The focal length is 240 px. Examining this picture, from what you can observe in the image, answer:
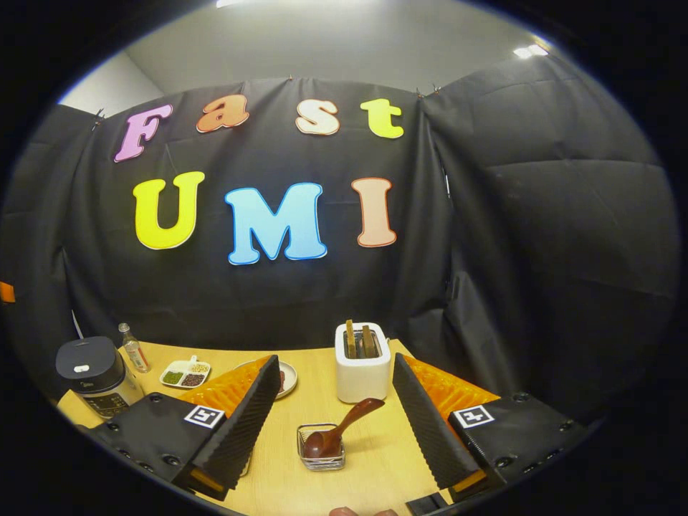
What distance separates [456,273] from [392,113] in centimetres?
93.4

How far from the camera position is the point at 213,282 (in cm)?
71.4

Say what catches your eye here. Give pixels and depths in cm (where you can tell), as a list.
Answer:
- small bottle [133,348]
- wooden spoon [342,426]: 25.6 cm
- white box [362,365]: 42.5 cm
- rice cooker [92,376]
- wooden table [379,459]
- small wire holder [320,451]

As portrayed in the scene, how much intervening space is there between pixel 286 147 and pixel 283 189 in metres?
0.202

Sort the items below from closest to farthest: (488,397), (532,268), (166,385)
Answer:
(488,397), (166,385), (532,268)

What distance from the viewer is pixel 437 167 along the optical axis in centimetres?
95.1

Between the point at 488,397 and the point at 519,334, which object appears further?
the point at 519,334

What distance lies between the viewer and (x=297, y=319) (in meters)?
0.814

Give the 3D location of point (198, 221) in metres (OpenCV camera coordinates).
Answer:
(-0.510, -0.151, 0.680)

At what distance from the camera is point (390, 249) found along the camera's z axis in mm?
930

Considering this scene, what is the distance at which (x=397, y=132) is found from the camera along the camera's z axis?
928mm

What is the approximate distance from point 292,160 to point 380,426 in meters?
0.963

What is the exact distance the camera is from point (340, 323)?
871mm

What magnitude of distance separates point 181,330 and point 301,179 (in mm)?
803

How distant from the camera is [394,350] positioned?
0.706 meters

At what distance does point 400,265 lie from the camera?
94.8 cm

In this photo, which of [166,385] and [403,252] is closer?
[166,385]

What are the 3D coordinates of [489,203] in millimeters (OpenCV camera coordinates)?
(572, -246, 740)
